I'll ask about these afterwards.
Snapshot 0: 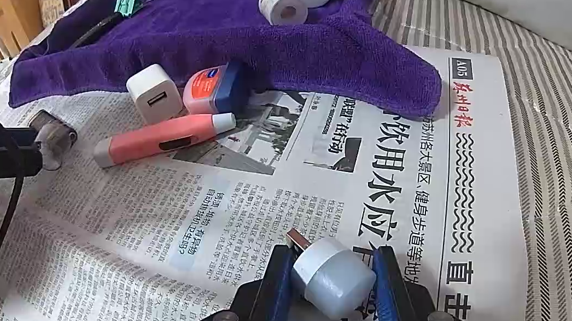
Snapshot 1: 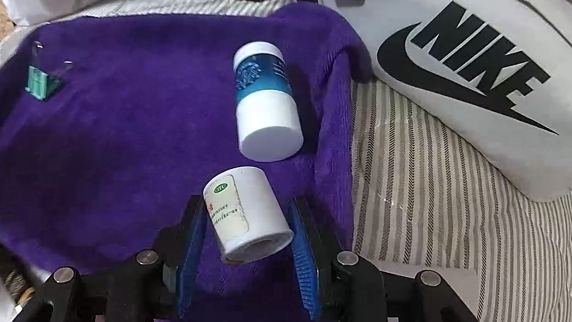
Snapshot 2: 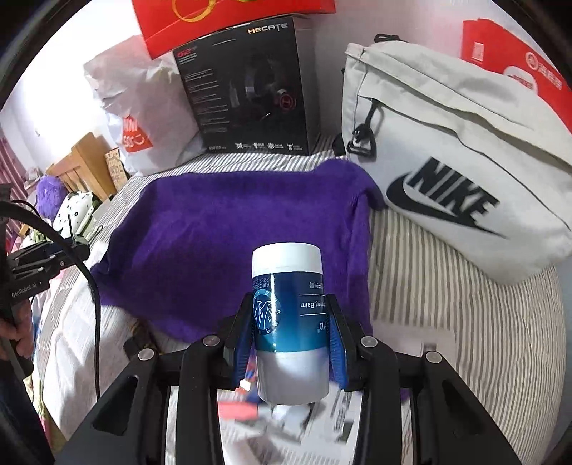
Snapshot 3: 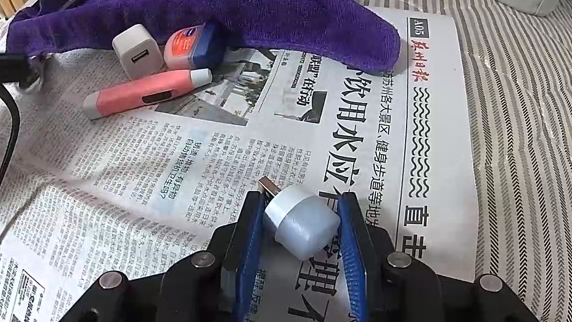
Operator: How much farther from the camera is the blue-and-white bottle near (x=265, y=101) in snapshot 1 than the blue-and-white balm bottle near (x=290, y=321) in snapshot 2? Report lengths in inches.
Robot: 2.6
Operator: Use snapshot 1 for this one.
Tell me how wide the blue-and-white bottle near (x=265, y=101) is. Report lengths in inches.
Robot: 1.3
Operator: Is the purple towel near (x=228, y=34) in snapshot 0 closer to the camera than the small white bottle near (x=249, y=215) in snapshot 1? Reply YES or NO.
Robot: NO
